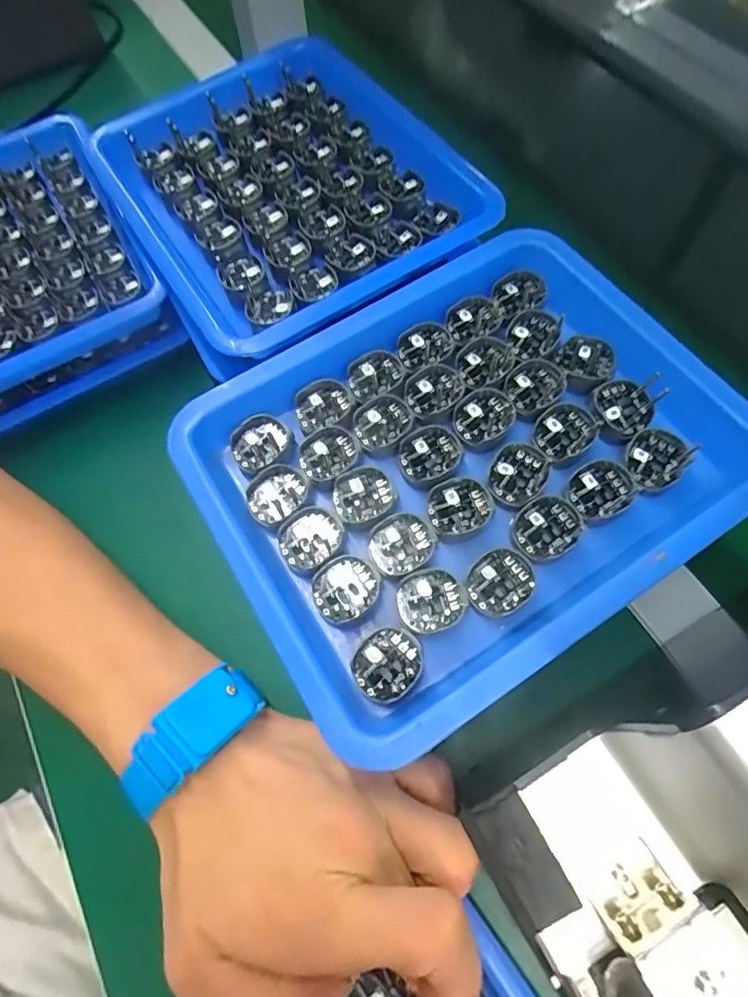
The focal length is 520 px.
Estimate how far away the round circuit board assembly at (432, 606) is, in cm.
21.1
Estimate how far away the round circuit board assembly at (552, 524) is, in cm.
22.0
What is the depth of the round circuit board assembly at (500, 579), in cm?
21.3
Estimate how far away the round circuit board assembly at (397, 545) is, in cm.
22.1
